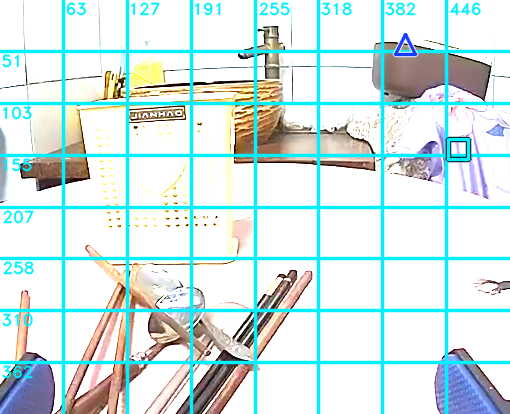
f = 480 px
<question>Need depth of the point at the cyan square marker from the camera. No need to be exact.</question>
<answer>818 mm</answer>
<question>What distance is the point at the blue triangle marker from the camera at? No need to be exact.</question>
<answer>1037 mm</answer>
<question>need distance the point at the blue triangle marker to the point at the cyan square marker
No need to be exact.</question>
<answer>353 mm</answer>
